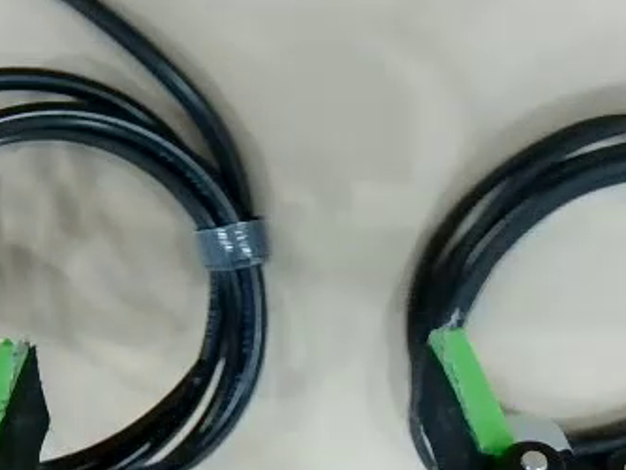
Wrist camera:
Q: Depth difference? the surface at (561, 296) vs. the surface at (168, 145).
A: 2.8 cm
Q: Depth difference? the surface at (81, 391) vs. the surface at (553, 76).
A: 6.1 cm
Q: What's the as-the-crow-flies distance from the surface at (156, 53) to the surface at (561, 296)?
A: 14.4 cm
